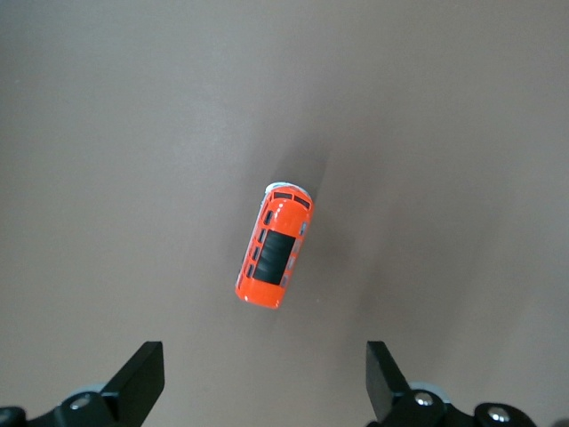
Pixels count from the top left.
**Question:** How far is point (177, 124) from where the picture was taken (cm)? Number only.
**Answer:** 34.6

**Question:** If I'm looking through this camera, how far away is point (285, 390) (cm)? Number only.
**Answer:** 41.3

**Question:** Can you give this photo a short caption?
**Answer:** A toy vehicle on a plain surface, seen from above between gripper fingers.

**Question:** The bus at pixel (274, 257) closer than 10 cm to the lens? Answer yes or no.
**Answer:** no

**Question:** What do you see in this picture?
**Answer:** I see an orange toy vehicle, like a small bus or van, on a bare greyish surface, with my two black gripper fingers at the bottom of the view.

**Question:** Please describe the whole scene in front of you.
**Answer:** I'm looking down at a smooth, plain greyish-brown surface with a small orange toy vehicle lying at a slant near the middle. It has dark windows and a dark panel on its roof, and soft shadows fall on the surface beside it. The black fingers of my gripper show at the lower left and lower right.

